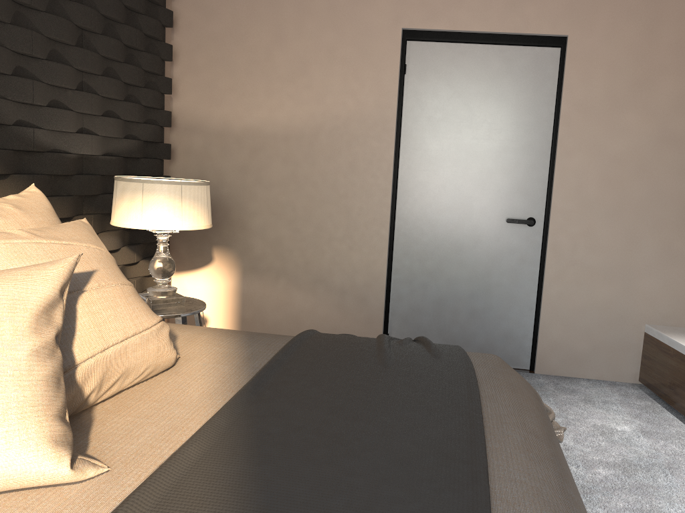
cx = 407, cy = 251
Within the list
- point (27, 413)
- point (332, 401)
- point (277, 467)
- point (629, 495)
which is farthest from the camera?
point (629, 495)

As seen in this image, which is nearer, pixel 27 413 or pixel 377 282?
pixel 27 413

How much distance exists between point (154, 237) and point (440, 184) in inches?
70.1

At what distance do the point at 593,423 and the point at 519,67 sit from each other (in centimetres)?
211

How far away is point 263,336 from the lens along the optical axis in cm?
206

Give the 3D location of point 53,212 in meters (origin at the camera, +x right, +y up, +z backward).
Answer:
(-1.11, 0.12, -1.85)

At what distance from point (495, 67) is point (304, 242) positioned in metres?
1.63

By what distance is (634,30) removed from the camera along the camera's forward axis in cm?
346

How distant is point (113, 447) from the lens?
1196mm

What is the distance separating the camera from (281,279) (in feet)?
12.7

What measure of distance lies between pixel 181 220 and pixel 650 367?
278 centimetres

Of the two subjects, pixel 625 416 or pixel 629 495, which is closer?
pixel 629 495

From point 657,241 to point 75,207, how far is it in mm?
3218

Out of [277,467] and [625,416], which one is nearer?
[277,467]

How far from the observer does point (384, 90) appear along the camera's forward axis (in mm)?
3655

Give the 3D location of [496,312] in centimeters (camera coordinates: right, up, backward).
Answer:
(57, -40, -380)

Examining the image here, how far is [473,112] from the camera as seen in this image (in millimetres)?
3664

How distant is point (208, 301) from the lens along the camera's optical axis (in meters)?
3.95

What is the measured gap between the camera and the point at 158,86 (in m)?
3.52

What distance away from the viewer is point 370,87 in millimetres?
3661

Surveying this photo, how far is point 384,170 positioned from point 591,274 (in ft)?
4.73

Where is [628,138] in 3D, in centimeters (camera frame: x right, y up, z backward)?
(133, 67, -353)

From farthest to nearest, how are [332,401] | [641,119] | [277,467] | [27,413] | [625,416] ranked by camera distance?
[641,119] → [625,416] → [332,401] → [277,467] → [27,413]
